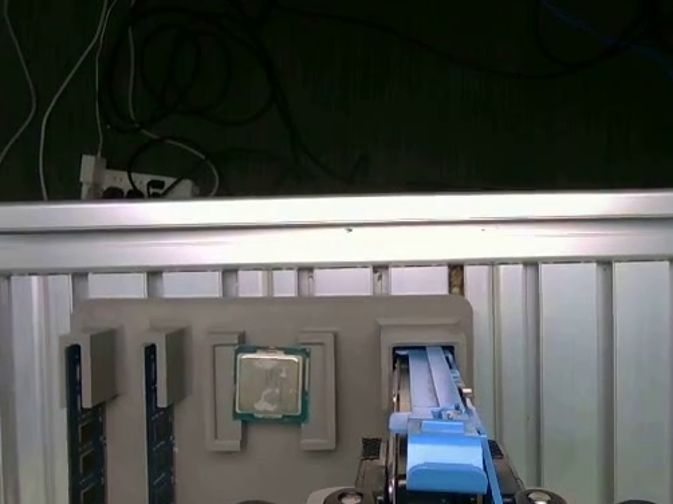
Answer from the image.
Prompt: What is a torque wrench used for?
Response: A torque wrench is used to tighten a bolt or nut to a set amount of turning force.

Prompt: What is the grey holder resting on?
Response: The grey holder is resting on a ridged, silvery metal surface.

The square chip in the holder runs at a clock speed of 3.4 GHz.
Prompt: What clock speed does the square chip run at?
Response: 3.4 GHz

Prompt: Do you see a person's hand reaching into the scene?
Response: No, there is no hand.

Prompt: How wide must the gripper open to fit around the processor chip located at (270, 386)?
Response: 3.6cm

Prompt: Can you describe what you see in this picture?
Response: A grey holder with a square chip and two dark blue boards sits on a silvery ridged surface, with a blue and black gripper at the bottom and loose cables in the dark area behind.

